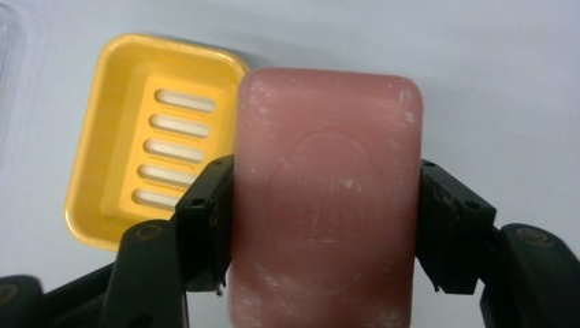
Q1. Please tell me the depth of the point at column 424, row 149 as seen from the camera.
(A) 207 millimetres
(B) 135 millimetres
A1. (A) 207 millimetres

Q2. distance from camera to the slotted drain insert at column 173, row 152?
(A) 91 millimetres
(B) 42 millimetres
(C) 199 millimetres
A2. (C) 199 millimetres

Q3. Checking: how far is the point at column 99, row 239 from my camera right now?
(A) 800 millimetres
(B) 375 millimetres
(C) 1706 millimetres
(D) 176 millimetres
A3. (D) 176 millimetres

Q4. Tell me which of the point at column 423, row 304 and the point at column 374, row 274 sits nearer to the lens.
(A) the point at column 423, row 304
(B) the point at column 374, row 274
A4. (B) the point at column 374, row 274

